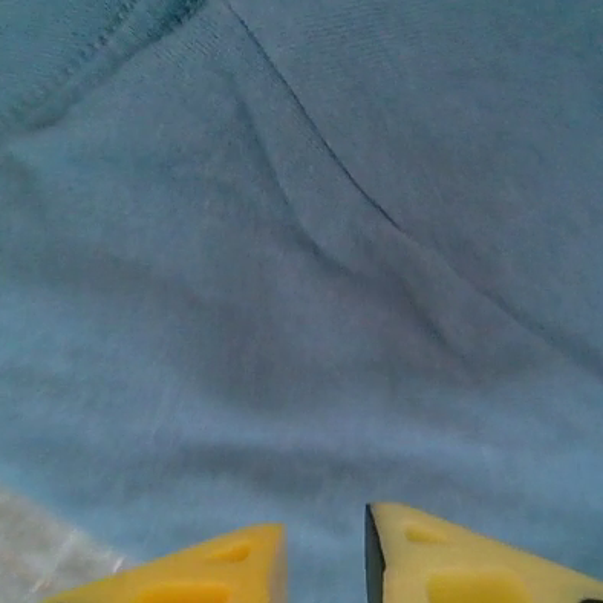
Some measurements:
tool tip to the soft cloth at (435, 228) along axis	0.031 m.
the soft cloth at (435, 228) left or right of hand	Right.
